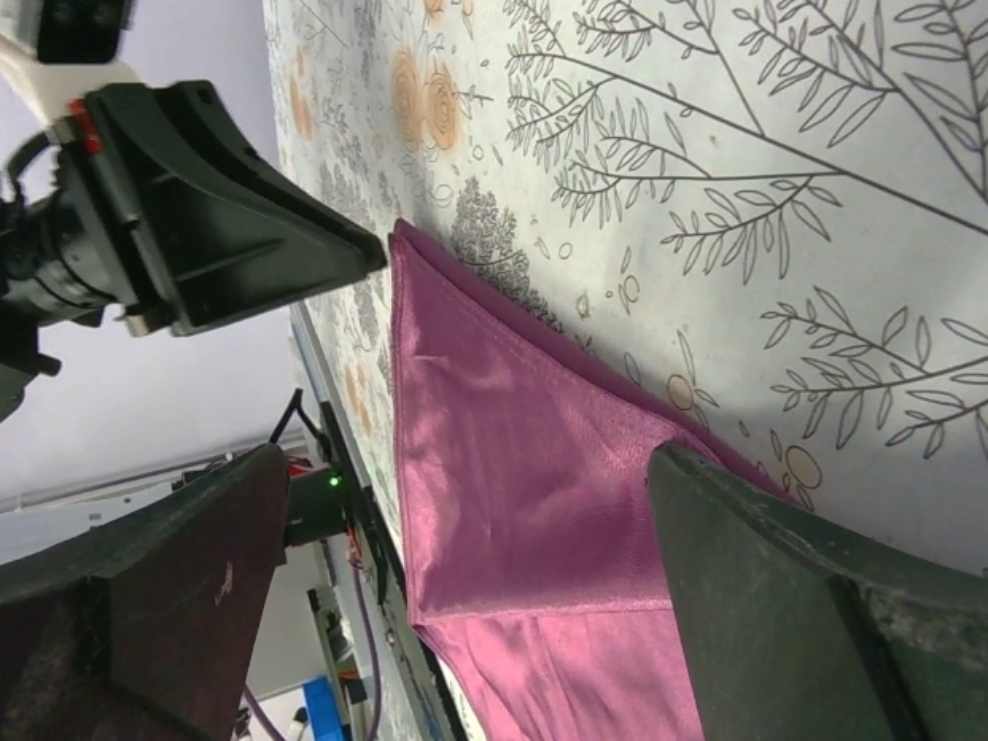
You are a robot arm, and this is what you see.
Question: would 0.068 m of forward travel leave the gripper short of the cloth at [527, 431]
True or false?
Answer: false

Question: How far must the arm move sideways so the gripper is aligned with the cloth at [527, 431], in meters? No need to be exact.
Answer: 0.02 m right or so.

